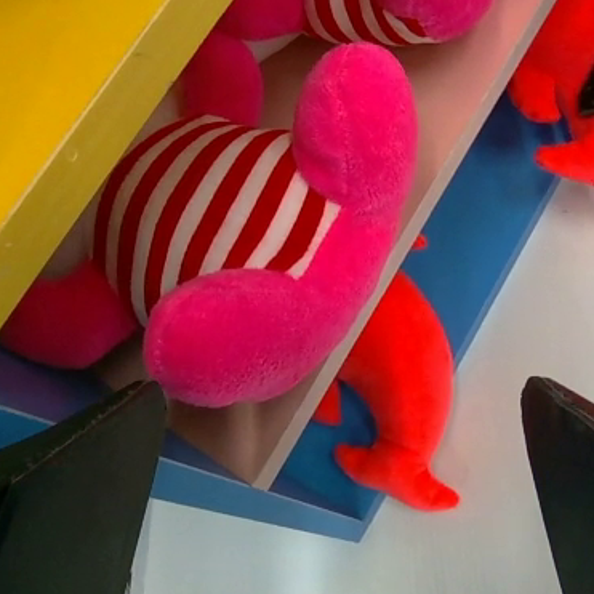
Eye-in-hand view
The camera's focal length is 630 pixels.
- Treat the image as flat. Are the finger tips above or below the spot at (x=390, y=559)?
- above
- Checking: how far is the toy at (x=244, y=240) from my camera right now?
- 17.8cm
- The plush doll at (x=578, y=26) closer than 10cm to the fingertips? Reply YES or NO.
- NO
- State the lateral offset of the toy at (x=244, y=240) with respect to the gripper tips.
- left by 2.8cm
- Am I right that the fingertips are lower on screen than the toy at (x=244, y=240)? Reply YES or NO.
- YES
